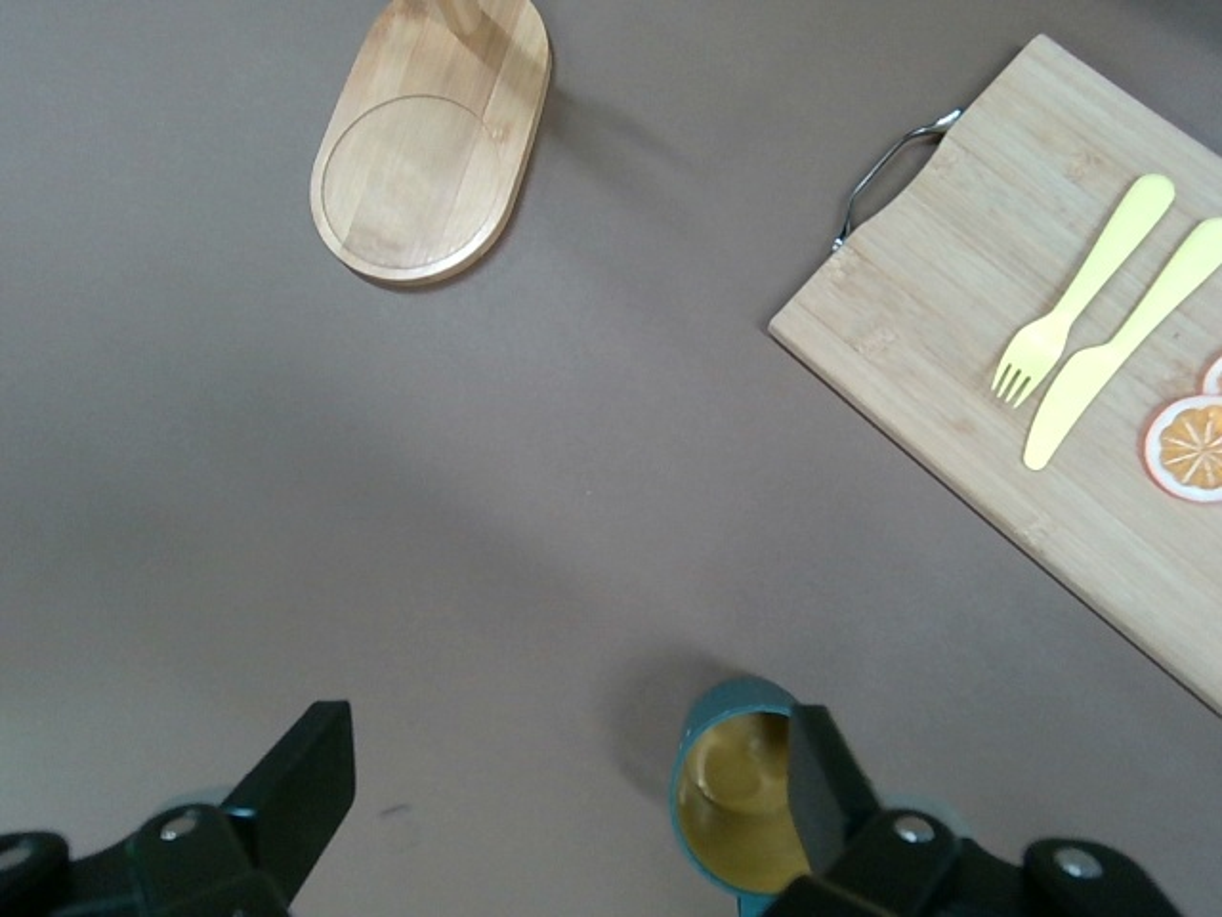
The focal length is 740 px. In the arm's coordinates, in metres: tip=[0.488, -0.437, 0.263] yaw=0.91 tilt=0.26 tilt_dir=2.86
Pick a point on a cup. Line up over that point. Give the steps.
Cup: pixel (732, 816)
Going straight down, the gripper lands at: (647, 643)
Offset right in the image ~ 0.045 m
Offset up in the image ~ -0.090 m
Image right, in the arm's axes = (cos(yaw), sin(yaw)) = (cos(0.91), sin(0.91)) = (0.614, 0.790)
Image up, in the arm's axes = (-sin(yaw), cos(yaw)) = (-0.790, 0.614)
Move = offset right * image right + offset up * image up = 0.045 * (0.614, 0.790) + (-0.090) * (-0.790, 0.614) = (0.099, -0.020) m
Goal = tip + move = (0.488, -0.437) + (0.099, -0.020) = (0.587, -0.457) m
Distance to move = sqrt(0.099**2 + (-0.020)**2) = 0.101 m
Lined up before the move (within 0.02 m)? 0.101 >= 0.02, so no
